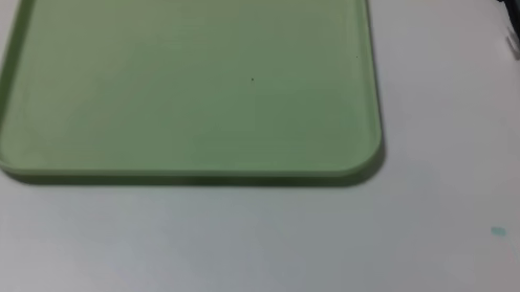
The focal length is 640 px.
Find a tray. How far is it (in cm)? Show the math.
Pixel: (187, 53)
Opposite edges: (4, 55), (372, 55)
Size in the image = 372 - 4 = 368 px
Actual size ≈ 26.0 cm
Depth = focal length * actual size / size in the image = 640 * 26.0 / 368 = 45.2 cm
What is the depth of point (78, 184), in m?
0.409
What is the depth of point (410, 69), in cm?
44.5
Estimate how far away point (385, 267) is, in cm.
37.0
